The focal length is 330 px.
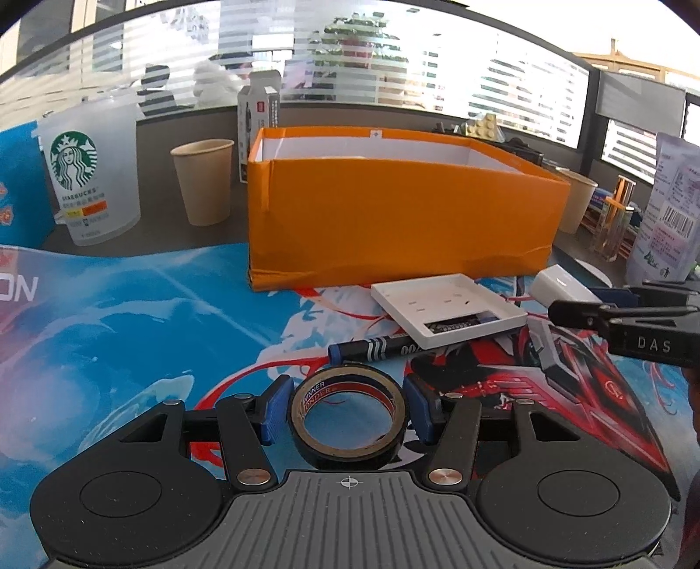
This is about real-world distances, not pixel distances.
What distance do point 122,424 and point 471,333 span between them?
0.21 m

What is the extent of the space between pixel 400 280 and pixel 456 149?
261mm

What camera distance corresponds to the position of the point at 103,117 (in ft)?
0.78

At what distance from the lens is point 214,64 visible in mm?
381

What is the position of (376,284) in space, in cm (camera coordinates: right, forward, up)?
(1.9, 24.8, 1.3)

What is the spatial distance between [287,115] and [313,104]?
0.04 m

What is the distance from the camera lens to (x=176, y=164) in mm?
300

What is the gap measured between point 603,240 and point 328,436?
455 millimetres

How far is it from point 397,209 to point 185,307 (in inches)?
6.86

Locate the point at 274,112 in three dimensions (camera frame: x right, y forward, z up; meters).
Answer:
(-0.108, 0.396, 0.265)

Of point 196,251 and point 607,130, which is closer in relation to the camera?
point 196,251

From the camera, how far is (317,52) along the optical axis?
402 millimetres

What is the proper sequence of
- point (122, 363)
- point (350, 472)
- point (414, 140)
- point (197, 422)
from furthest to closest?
point (414, 140) → point (122, 363) → point (197, 422) → point (350, 472)

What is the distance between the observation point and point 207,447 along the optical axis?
14.0 cm

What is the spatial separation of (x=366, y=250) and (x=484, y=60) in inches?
19.36

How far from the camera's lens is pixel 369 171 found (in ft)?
0.68

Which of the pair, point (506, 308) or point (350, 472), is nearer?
point (350, 472)

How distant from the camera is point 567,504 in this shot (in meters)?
0.04

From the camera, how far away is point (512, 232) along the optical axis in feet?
0.85

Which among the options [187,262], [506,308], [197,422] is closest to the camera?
[197,422]

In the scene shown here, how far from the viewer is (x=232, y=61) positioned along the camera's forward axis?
38.4 cm

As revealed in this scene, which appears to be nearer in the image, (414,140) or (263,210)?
(263,210)

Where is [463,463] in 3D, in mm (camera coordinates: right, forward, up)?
(25, 63, -36)
